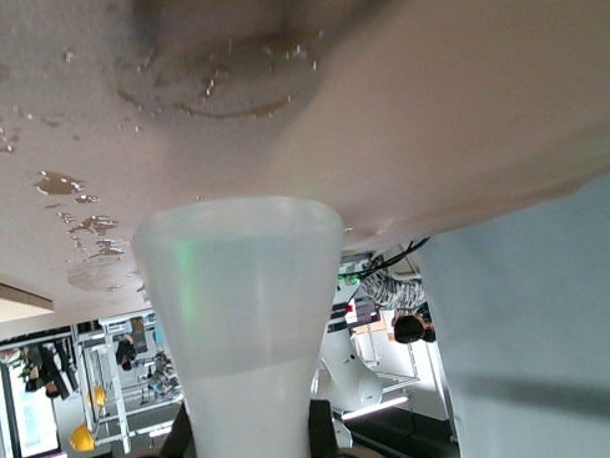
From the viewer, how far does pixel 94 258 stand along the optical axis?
461 mm

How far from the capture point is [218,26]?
0.132m

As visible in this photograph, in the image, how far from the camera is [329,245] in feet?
0.458

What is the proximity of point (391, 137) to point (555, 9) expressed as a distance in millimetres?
118

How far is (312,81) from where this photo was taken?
181 mm

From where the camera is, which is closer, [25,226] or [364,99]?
[364,99]

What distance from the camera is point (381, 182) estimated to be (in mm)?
403

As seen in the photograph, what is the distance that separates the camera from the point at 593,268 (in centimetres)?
145.3

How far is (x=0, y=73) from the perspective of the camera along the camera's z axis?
130mm

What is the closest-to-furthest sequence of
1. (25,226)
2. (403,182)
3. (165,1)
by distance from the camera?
(165,1)
(25,226)
(403,182)

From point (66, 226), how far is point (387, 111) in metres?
0.217

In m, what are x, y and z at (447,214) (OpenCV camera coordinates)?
(0.217, -0.022, 0.746)

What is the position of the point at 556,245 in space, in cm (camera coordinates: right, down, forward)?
(79.9, 5.2, 155.0)

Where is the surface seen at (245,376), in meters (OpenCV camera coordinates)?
(-0.015, 0.038, 0.122)

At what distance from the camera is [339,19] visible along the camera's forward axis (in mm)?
144

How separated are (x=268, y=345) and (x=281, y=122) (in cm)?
12.0

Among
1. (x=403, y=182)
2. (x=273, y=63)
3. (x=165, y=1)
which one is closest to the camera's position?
(x=165, y=1)

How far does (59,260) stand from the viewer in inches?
16.88

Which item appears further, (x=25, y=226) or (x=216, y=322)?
(x=25, y=226)

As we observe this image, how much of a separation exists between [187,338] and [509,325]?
1.881 m

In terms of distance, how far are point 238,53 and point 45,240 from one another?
0.849 feet

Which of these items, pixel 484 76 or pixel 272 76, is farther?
pixel 484 76

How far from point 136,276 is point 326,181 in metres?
0.427
